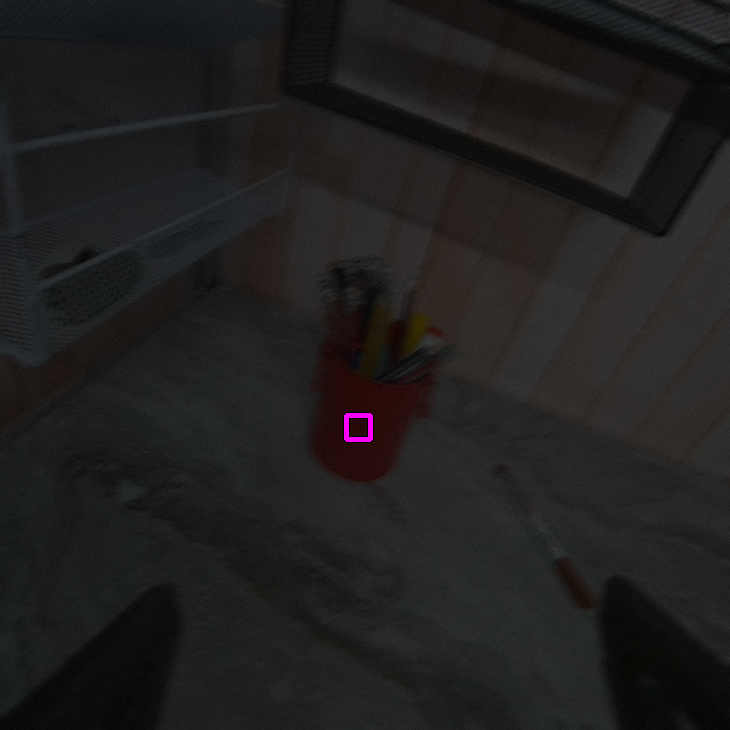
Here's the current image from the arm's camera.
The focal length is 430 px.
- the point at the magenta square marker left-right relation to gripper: Left
